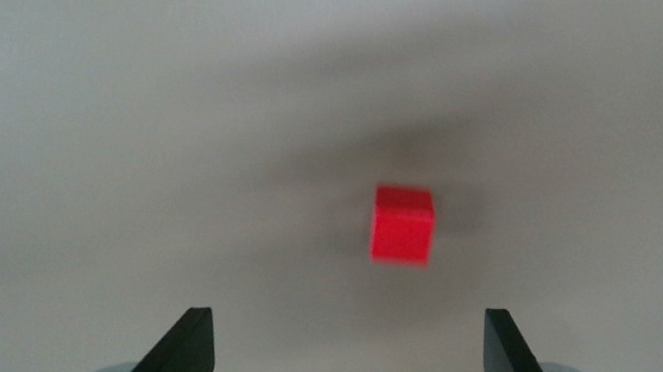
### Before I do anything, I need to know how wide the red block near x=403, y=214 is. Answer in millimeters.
48 mm

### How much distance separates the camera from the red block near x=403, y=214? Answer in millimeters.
372 mm

